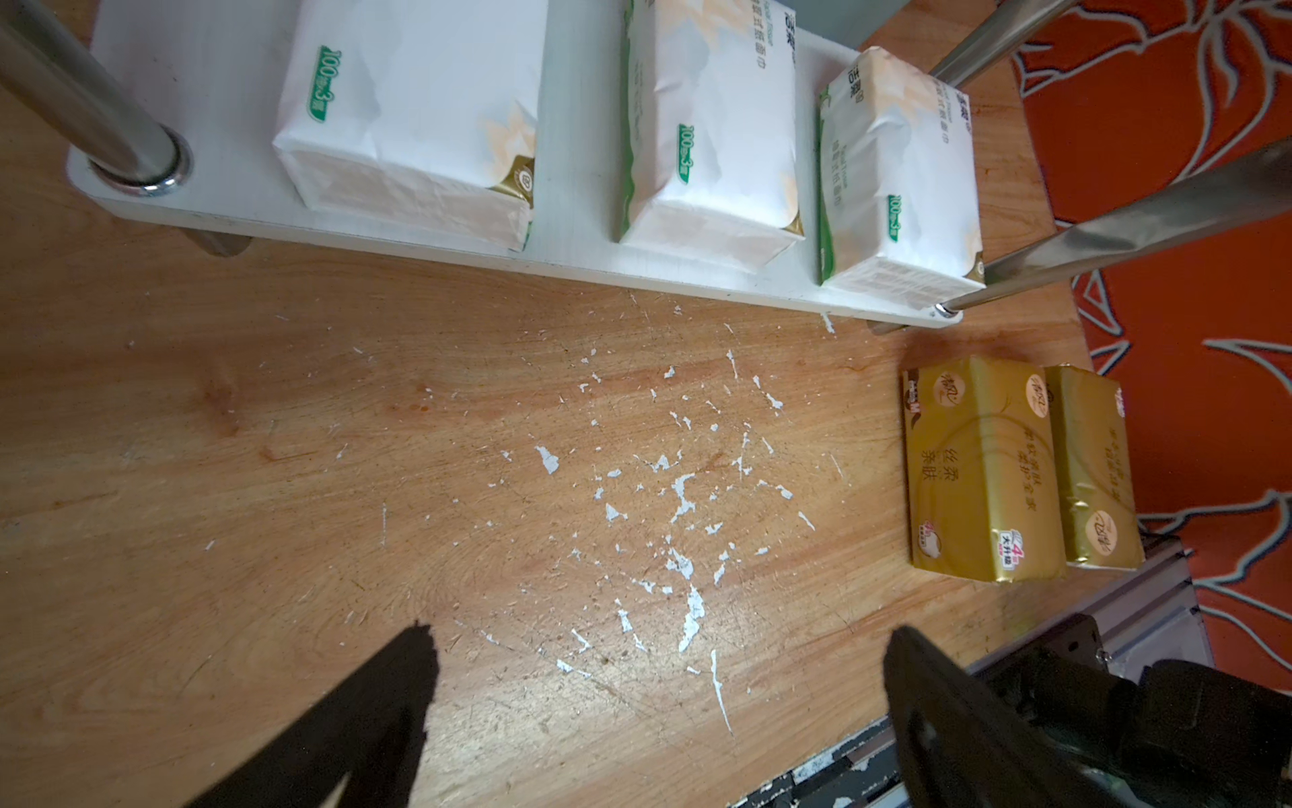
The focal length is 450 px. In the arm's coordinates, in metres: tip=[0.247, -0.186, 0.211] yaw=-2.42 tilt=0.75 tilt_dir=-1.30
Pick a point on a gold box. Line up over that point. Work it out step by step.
Gold box: pixel (980, 456)
Spot straight below the gripper: (529, 543)
Offset right in the image ~ 0.313 m
Offset up in the image ~ 0.051 m
Image right, in the arm's axes = (cos(yaw), sin(yaw)) = (cos(-2.42), sin(-2.42)) = (-0.751, -0.661)
Image up, in the arm's axes = (-sin(yaw), cos(yaw)) = (0.661, -0.751)
Move = offset right * image right + offset up * image up = 0.313 * (-0.751, -0.661) + 0.051 * (0.661, -0.751) = (-0.201, -0.245) m
Goal = tip + move = (0.247, -0.186) + (-0.201, -0.245) = (0.046, -0.431) m
Length of the move = sqrt((-0.201)**2 + (-0.245)**2) = 0.317 m
Lined up already (within 0.02 m)? 0.317 >= 0.02, so no
